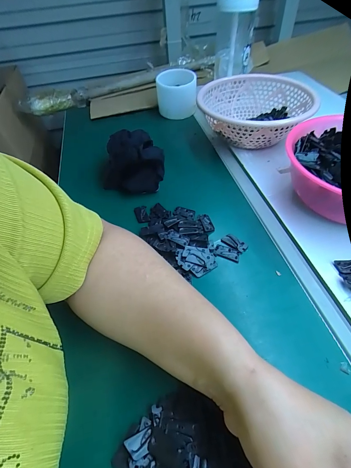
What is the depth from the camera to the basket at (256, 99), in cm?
47.4
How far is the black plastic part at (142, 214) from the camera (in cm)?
38.5
